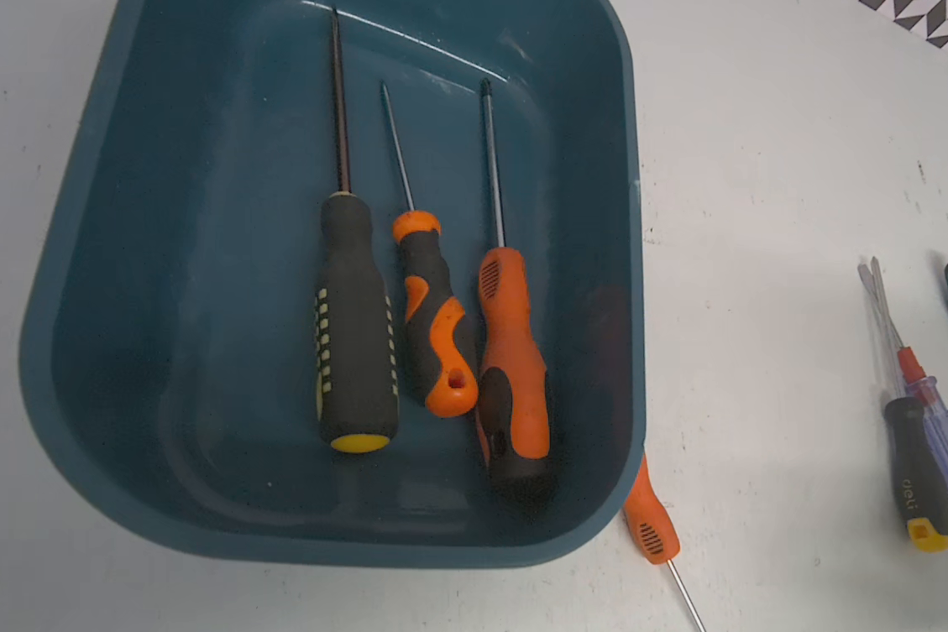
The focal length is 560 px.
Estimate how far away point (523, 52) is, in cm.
27.5
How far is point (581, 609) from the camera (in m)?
0.24
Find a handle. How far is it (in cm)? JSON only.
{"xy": [353, 303], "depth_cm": 20.5}
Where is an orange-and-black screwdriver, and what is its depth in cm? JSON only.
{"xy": [510, 415], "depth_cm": 21.6}
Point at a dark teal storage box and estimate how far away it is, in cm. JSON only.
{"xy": [169, 390], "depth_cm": 19.2}
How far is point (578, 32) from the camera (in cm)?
25.8
